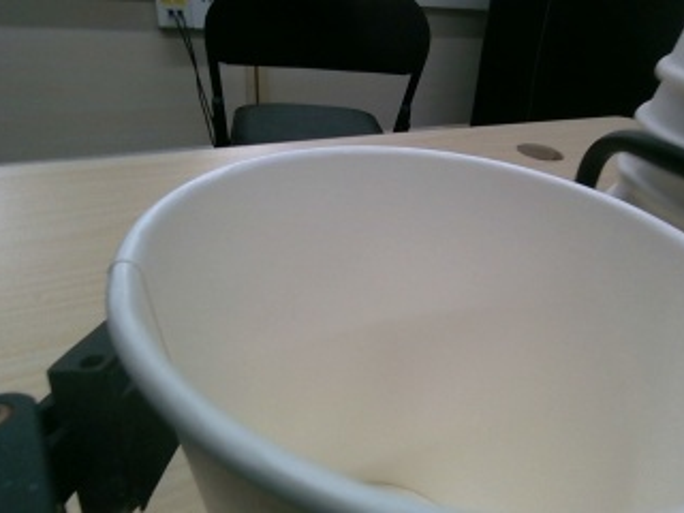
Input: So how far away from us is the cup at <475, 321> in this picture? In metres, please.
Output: 0.118 metres
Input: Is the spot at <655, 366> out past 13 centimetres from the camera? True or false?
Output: false
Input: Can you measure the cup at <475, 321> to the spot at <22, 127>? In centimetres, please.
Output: 151.7 centimetres
